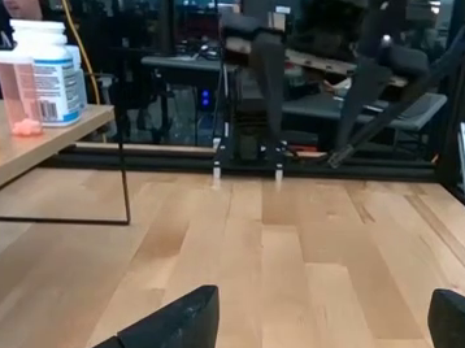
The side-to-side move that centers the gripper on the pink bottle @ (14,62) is 23.1 centimetres to the left.
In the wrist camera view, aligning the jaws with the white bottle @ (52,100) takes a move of 22.9 centimetres to the left and 4.0 centimetres up.
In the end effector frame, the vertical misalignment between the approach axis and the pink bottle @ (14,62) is 7.0 centimetres up.
